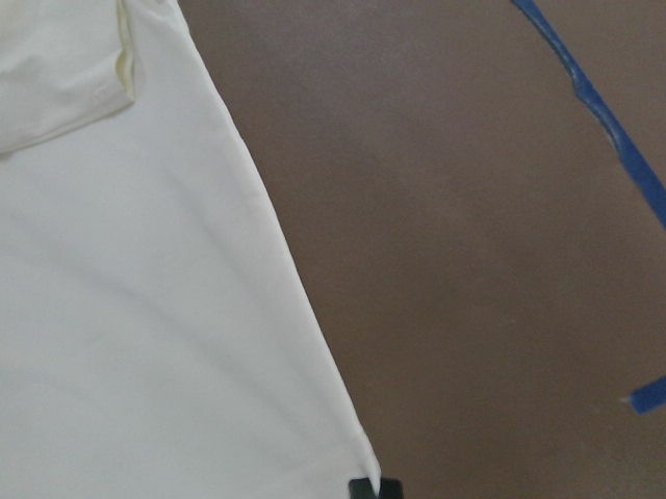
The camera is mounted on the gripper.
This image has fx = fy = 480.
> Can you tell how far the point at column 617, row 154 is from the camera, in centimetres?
~23.5 centimetres.
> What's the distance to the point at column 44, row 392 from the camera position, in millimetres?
~263 millimetres.
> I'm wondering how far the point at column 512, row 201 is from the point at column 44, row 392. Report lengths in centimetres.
~26.9 centimetres.
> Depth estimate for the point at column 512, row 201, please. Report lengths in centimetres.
~24.0 centimetres.
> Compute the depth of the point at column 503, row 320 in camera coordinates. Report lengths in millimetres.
~231 millimetres.
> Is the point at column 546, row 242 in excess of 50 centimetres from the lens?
Nope.
